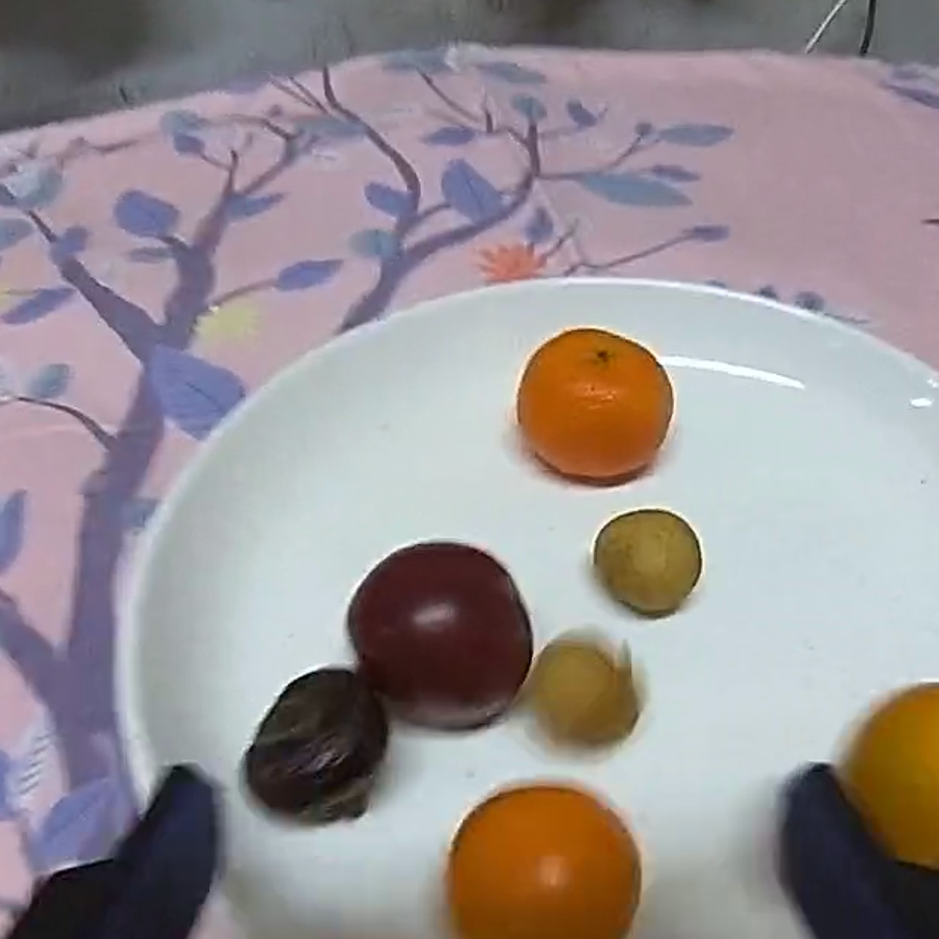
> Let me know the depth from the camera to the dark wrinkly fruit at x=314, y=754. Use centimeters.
Measured from the camera, the dark wrinkly fruit at x=314, y=754 is 18.2 cm away.
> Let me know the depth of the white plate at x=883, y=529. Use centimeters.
Measured from the camera, the white plate at x=883, y=529 is 26.1 cm away.
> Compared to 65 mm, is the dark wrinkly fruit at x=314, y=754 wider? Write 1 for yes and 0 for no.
0
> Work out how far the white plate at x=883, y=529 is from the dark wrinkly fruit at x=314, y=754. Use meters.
The dark wrinkly fruit at x=314, y=754 lies at a distance from the white plate at x=883, y=529 of about 0.178 m.
